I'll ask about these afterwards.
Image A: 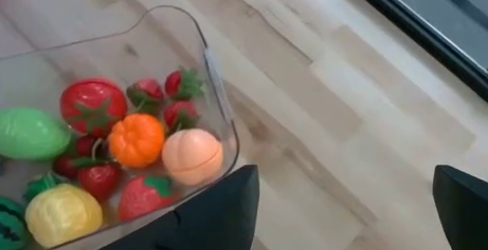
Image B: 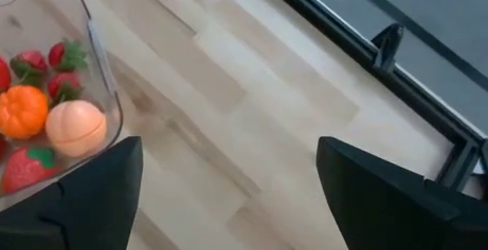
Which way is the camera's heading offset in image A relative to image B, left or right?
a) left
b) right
a
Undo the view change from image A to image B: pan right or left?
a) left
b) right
a
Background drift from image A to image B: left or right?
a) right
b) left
b
